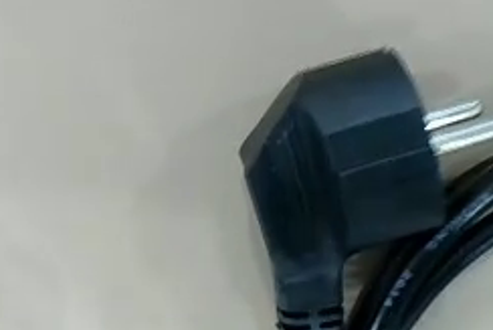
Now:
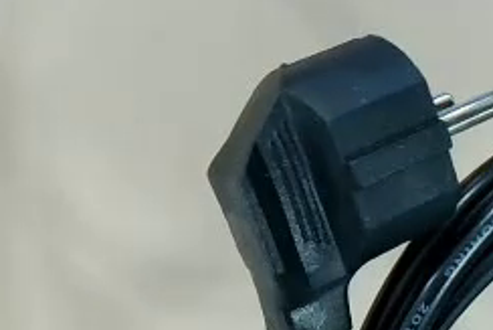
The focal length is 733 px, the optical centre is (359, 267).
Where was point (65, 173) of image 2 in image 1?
out of view
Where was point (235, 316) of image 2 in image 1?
[28, 319]
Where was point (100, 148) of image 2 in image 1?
out of view
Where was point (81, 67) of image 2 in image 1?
out of view
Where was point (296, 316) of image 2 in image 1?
moved
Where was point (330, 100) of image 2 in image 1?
moved
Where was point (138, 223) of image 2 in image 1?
out of view
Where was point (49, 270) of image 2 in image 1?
out of view
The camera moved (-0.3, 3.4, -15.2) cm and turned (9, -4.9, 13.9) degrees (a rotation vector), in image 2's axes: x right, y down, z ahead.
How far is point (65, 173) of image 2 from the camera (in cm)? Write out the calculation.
Same point in image 1: out of view, so can't triangulate
Depth by eye ≈ 30.2 cm
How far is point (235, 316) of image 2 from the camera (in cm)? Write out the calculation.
Same point in image 1: (28, 319)
Lens distortion: too large to triangulate
Depth by eye ≈ 31.7 cm
